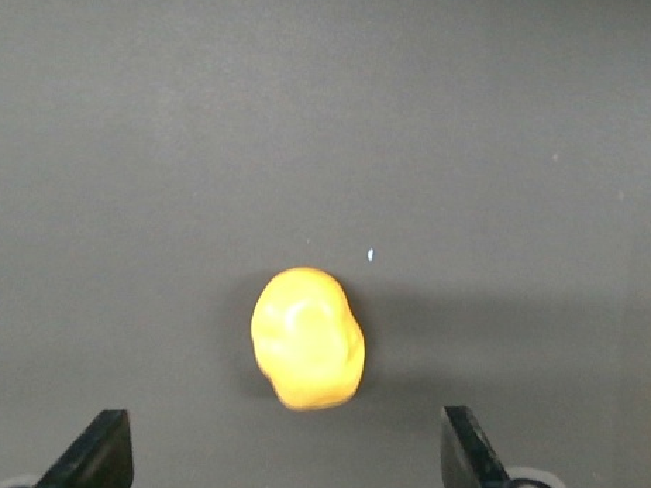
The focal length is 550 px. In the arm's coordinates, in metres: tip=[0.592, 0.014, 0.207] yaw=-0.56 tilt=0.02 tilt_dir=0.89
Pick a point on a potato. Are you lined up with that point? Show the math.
Potato: pixel (307, 357)
Going straight down, the gripper lands at: (305, 325)
Gap right in the picture ~ 0.001 m
Gap up in the picture ~ -0.020 m
Picture right, in the arm's axes = (cos(yaw), sin(yaw)) = (cos(-0.56), sin(-0.56)) = (0.847, -0.531)
Picture up, in the arm's axes = (-sin(yaw), cos(yaw)) = (0.531, 0.847)
Move = gap right * picture right + gap up * picture up = 0.001 * (0.847, -0.531) + (-0.020) * (0.531, 0.847) = (-0.010, -0.017) m
New position = tip + move = (0.592, 0.014) + (-0.010, -0.017) = (0.582, -0.003) m
Length of the move = sqrt((-0.010)**2 + (-0.017)**2) = 0.01972 m
Lined up (within 0.02 m)? 0.01972 < 0.02, so yes
